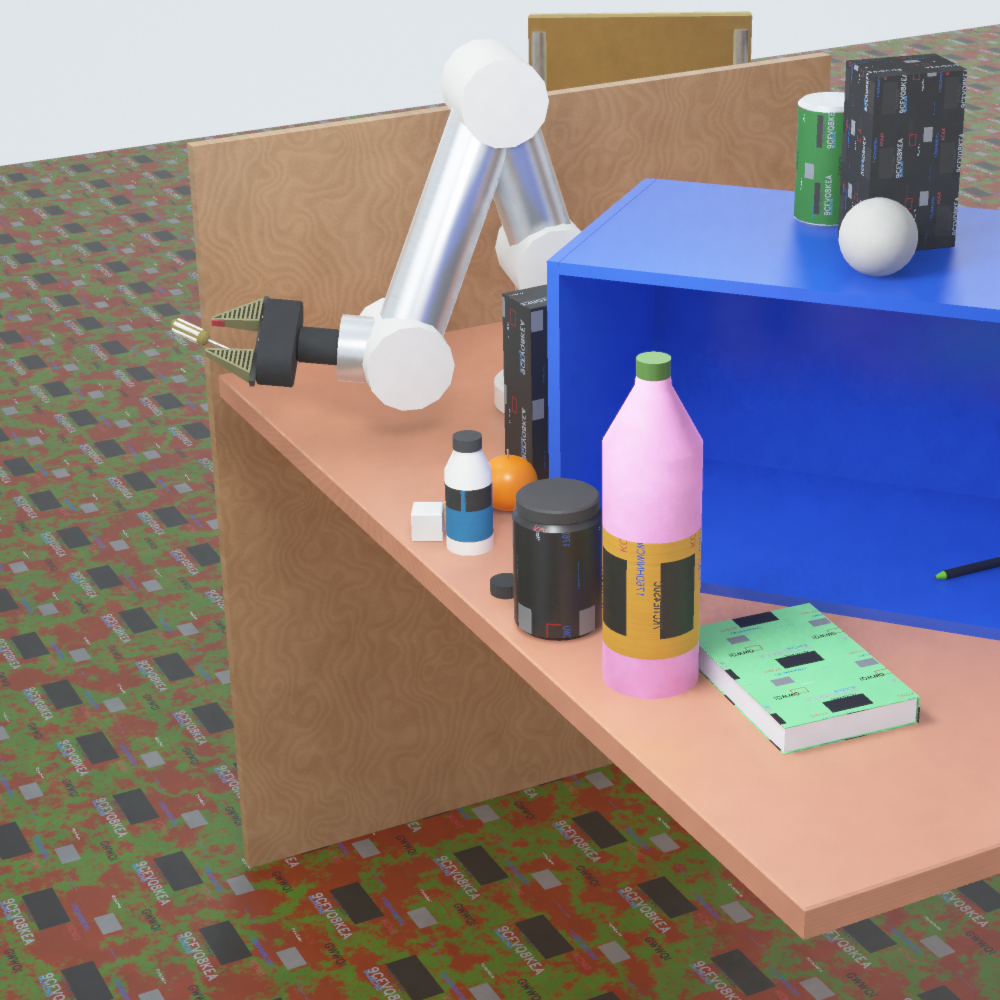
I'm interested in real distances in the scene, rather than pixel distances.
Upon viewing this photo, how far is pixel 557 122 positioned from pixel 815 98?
2.392 feet

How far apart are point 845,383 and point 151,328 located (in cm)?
297.8

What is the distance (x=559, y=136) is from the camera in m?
2.81

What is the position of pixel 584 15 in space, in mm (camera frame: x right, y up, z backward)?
(159, 910, -4060)

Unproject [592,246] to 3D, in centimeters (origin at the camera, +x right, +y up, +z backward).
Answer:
(9.0, 24.6, -209.5)

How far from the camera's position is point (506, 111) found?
238.3 cm

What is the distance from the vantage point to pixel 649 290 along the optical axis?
233.3 cm

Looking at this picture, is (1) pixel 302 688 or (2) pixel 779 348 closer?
(2) pixel 779 348

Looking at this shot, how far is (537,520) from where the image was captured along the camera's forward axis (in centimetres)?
200.1

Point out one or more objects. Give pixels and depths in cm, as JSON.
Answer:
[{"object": "box", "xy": [905, 139], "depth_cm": 201.3}, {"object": "book", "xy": [803, 679], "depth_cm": 192.0}]

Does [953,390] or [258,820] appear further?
[258,820]

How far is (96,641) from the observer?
3.62 m

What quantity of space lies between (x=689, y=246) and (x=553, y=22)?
2082mm

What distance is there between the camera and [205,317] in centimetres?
267.3

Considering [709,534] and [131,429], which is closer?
[709,534]

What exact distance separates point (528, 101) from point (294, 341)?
0.37 meters

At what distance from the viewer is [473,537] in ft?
7.26

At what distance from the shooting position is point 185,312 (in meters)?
5.13
